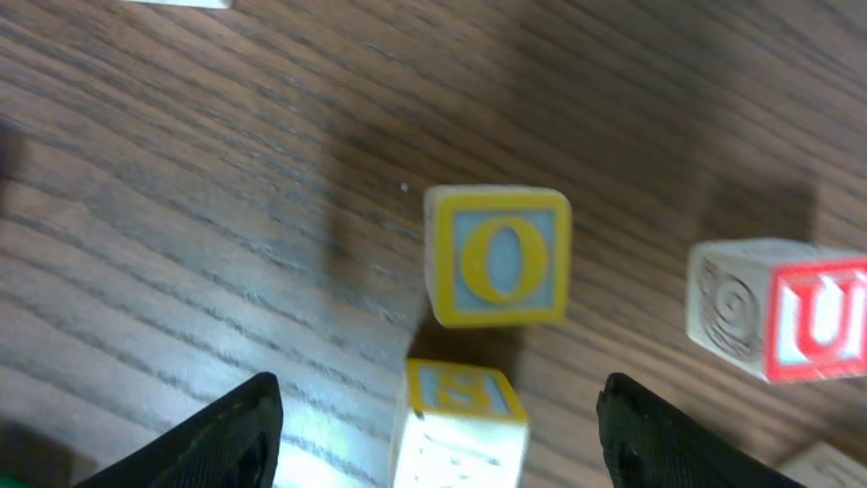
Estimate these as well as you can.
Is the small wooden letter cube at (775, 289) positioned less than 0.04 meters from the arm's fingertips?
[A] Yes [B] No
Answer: B
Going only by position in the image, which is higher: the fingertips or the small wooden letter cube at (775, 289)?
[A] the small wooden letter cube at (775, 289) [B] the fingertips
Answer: A
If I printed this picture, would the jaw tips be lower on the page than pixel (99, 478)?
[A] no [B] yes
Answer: A
